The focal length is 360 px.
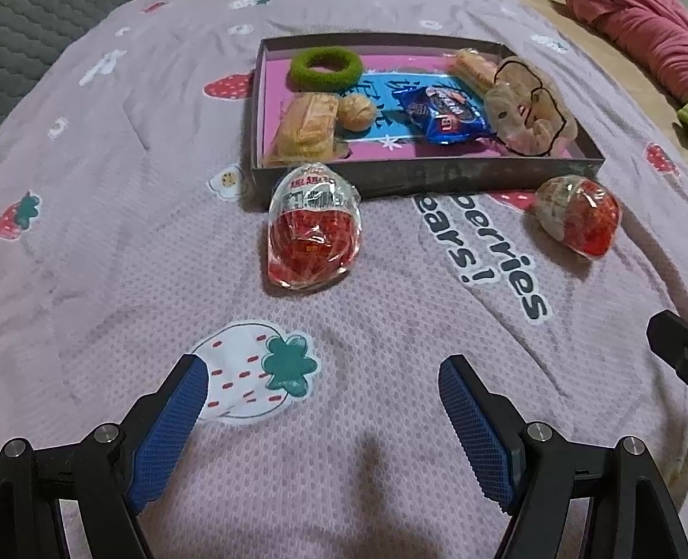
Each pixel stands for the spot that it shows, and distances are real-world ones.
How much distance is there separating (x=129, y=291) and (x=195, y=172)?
0.110 m

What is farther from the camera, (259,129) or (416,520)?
(259,129)

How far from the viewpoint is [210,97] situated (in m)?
0.311

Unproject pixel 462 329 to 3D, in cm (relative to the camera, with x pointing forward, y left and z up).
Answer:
(19.2, -6.7, -2.9)

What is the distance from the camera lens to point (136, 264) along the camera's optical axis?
20.5 cm

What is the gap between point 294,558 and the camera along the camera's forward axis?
0.126m

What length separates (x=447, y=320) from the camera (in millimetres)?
195

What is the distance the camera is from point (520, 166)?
0.242 m

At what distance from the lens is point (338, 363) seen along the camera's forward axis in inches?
7.11

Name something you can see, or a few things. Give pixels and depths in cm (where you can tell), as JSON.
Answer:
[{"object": "green ring", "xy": [326, 68]}, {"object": "wrapped biscuit", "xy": [307, 125], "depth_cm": 22.9}, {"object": "pink blanket", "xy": [113, 191], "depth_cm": 23.8}, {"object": "dark tray", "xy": [424, 177], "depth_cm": 24.4}, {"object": "blue snack packet", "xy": [447, 114], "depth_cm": 26.0}, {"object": "small round bun", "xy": [355, 113], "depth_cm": 26.4}]

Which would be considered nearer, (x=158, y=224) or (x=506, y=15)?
(x=158, y=224)

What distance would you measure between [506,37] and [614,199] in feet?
1.271

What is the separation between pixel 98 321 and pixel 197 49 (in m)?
0.378

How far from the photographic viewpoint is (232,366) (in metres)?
0.178

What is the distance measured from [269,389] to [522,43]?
57.9 cm

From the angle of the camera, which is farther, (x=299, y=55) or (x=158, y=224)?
(x=299, y=55)

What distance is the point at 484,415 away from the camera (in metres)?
0.085

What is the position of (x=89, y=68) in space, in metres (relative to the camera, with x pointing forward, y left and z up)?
(0.355, 0.373, 0.308)
